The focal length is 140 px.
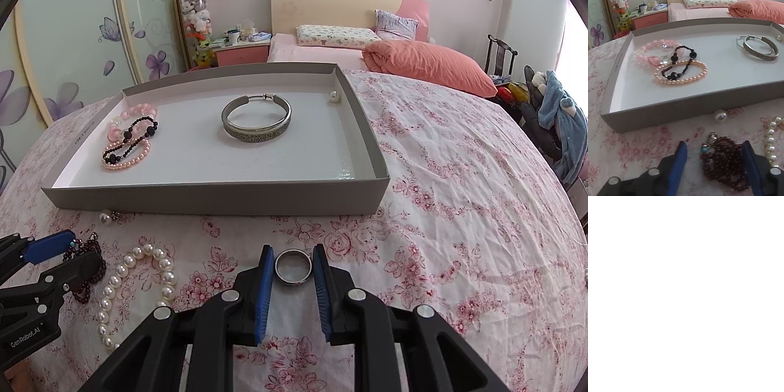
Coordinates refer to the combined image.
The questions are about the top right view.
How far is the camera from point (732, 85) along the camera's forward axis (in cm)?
17.2

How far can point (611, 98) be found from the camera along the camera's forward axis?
5.85 inches

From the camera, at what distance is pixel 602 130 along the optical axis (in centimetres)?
15.0

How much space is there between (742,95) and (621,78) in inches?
6.29

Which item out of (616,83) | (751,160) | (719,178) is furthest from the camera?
(616,83)

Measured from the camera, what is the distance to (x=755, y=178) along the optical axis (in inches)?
2.58

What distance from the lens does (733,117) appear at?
0.141m

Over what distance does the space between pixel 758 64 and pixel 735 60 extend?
1.44 inches

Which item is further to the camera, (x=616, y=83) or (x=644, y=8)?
(x=644, y=8)

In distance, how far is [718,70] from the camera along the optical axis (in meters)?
0.191

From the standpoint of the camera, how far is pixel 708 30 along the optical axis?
27.2cm

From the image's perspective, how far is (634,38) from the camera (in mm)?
261

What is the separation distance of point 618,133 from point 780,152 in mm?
172

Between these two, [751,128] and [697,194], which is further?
[751,128]

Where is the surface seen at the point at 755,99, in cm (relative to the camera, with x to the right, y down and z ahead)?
(7.4, 0.1, 14.1)

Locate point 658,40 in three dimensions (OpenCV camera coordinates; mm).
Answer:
(-55, -108, 250)

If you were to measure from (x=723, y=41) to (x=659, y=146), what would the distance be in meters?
0.213

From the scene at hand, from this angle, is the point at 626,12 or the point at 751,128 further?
the point at 626,12

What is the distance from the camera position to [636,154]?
0.416 ft

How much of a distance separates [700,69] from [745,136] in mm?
111

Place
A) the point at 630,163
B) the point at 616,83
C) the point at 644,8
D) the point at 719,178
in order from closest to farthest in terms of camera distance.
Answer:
the point at 719,178 → the point at 630,163 → the point at 616,83 → the point at 644,8

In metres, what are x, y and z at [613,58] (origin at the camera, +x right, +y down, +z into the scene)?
(-0.155, -0.084, 0.261)

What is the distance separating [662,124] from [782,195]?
12.5 cm
